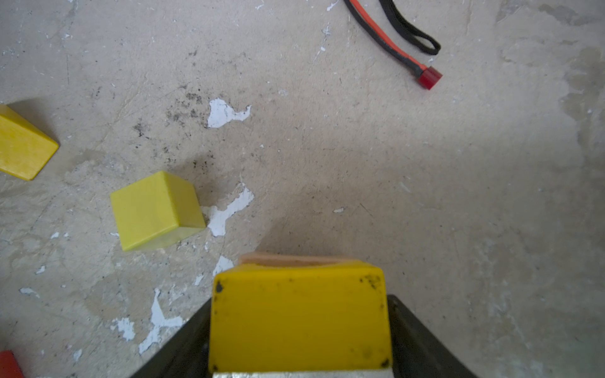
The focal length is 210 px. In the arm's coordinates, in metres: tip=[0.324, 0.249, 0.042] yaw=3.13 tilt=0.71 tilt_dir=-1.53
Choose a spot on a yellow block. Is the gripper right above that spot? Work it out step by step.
Yellow block: pixel (299, 314)
Going straight down, the gripper lands at: (299, 308)
Gap right in the image ≈ 0.001 m
Gap up in the image ≈ 0.005 m, ignoring height (the point only appears below the landing spot because of the viewpoint)
Image right, in the arm's axes = (cos(yaw), sin(yaw)) = (cos(3.13), sin(3.13)) = (-1.000, 0.012)
Image up, in the arm's axes = (-sin(yaw), cos(yaw)) = (-0.012, -1.000)
Move = gap right · image right + gap up · image up = 0.001 · (-1.000, 0.012) + 0.005 · (-0.012, -1.000) = (-0.001, -0.005) m
Goal = tip + move = (0.324, 0.249) + (-0.001, -0.005) = (0.323, 0.244) m
Distance to move = √((-0.001)² + (-0.005)²) = 0.005 m
Lined up (within 0.02 m)? 0.005 < 0.02, so yes
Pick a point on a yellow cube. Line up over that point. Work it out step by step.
Yellow cube: pixel (153, 209)
Going straight down, the gripper lands at: (299, 308)
Gap right in the image ≈ -0.073 m
Gap up in the image ≈ 0.042 m
Image right, in the arm's axes = (cos(yaw), sin(yaw)) = (cos(3.13), sin(3.13)) = (-1.000, 0.012)
Image up, in the arm's axes = (-sin(yaw), cos(yaw)) = (-0.012, -1.000)
Move = gap right · image right + gap up · image up = -0.073 · (-1.000, 0.012) + 0.042 · (-0.012, -1.000) = (0.072, -0.043) m
Goal = tip + move = (0.324, 0.249) + (0.072, -0.043) = (0.396, 0.206) m
Distance to move = √(0.072² + (-0.043)²) = 0.084 m
Already lined up (within 0.02 m)? 0.084 ≥ 0.02, so no
